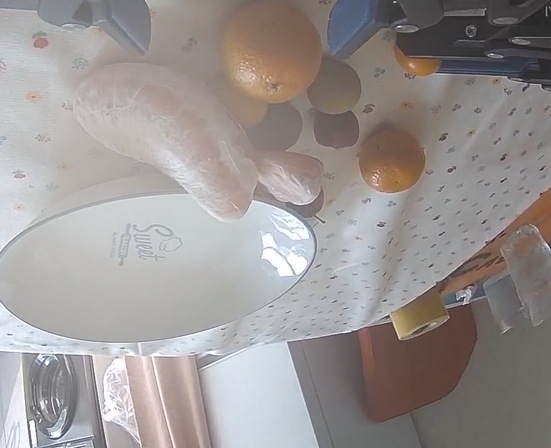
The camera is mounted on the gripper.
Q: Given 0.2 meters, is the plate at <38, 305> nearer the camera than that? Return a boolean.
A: False
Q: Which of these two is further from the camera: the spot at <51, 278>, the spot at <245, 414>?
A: The spot at <245, 414>
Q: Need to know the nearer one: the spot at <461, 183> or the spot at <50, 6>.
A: The spot at <50, 6>
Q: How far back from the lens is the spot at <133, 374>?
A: 1.296 meters
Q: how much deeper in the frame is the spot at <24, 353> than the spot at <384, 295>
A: 1.311 meters
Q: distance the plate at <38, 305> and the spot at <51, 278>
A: 0.022 meters
